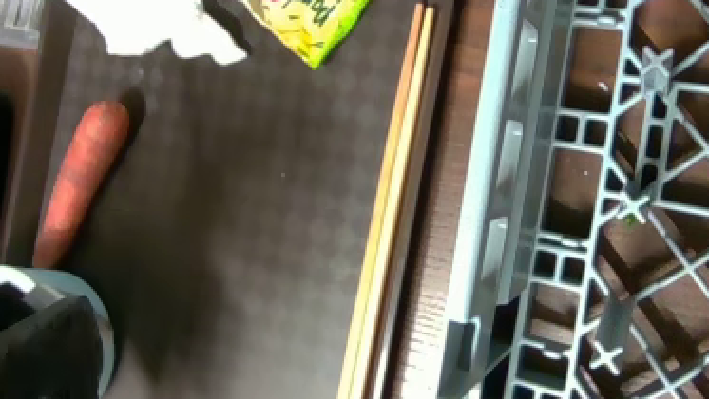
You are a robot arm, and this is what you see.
> Left of the end effector or right of it, where's the carrot at (101, 132)?
left
> Which direction, left or right, aligns the end effector with the brown tray at (219, 247)?
left
> Estimate the camera's range to the carrot at (101, 132). Use metres. Roughly is fine.
0.39 m
> In the approach direction, what's the distance between the fingertips and the brown tray at (219, 247)? Use metres. Roughly is fine.
0.24 m
